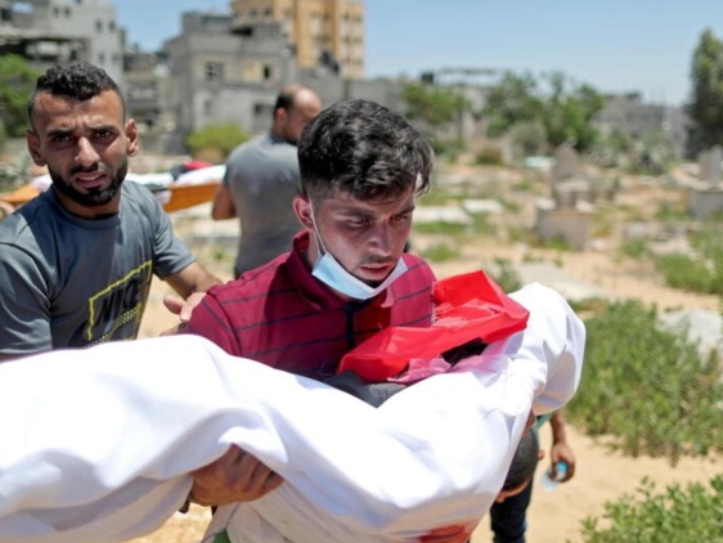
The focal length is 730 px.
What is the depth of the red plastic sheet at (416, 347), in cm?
142.4
